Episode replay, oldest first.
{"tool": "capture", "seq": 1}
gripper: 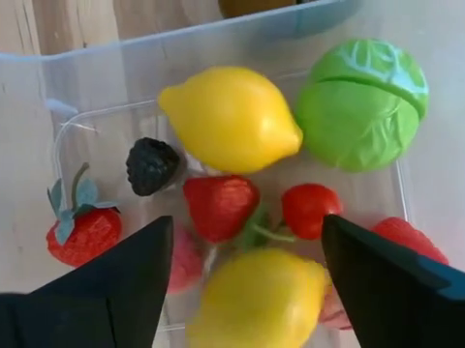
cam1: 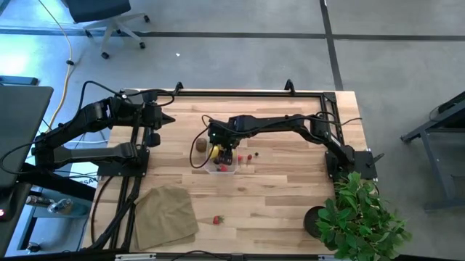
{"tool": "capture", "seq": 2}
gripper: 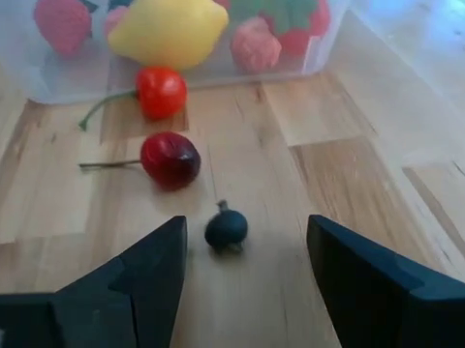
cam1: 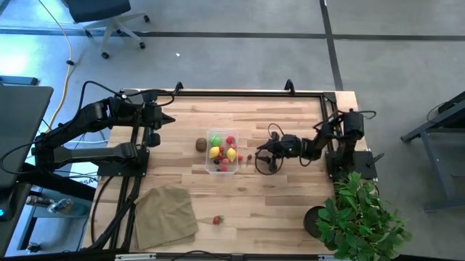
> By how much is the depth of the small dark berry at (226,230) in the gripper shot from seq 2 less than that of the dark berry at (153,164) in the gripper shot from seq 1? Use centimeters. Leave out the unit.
3
